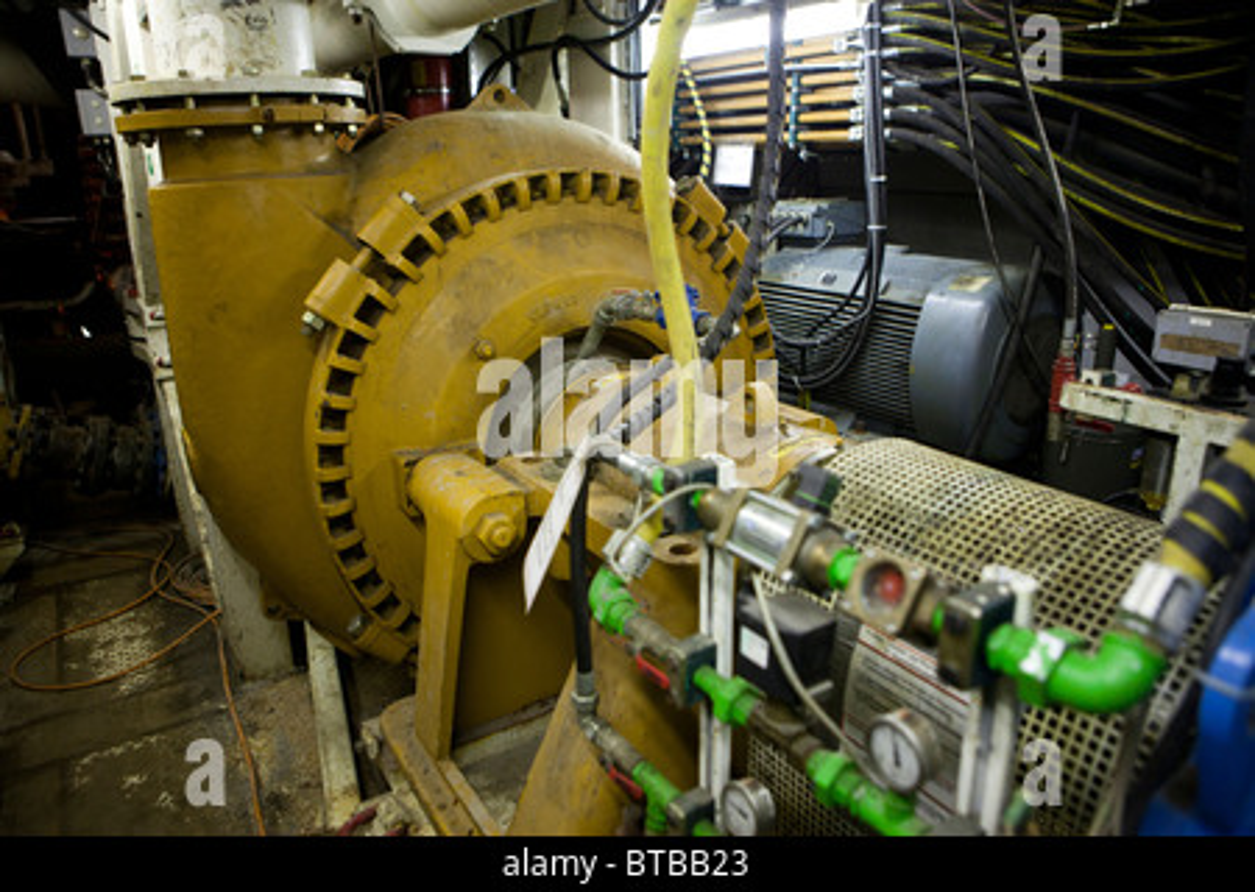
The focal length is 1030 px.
1. What's the real length of the white paper tag near (x=556, y=519), longest dimension?
About 0.7 feet.
2. Which one's further back, the green hose fitting near (x=1075, y=667) or the white paper tag near (x=556, y=519)?
The white paper tag.
3. I'm curious how long the green hose fitting near (x=1075, y=667) is.
About 0.5 feet.
4. what is distance between the warning label near (x=921, y=695) and the green hose fitting near (x=1075, y=667)
About 1.1 feet.
